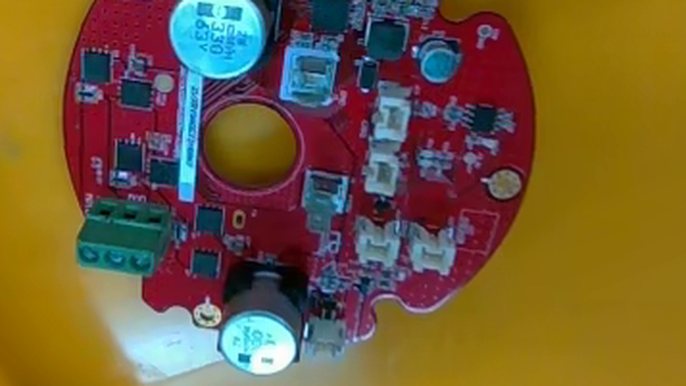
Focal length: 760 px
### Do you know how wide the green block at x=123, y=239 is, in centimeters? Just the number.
1.6

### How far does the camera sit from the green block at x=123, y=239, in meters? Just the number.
0.145

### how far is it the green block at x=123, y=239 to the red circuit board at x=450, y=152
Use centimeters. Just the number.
6.4

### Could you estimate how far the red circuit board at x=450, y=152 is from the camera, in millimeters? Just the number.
143

